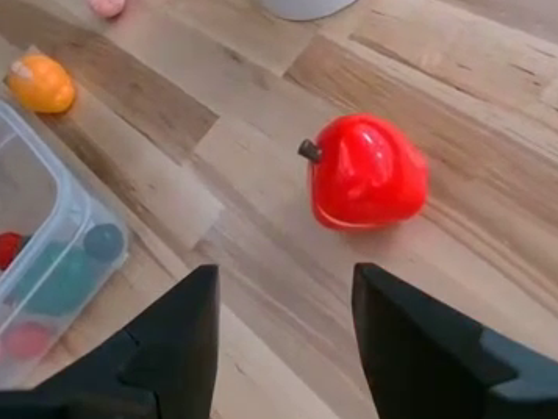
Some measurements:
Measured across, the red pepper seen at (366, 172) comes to 5.8 cm.
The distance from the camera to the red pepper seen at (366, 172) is 23.4 cm.
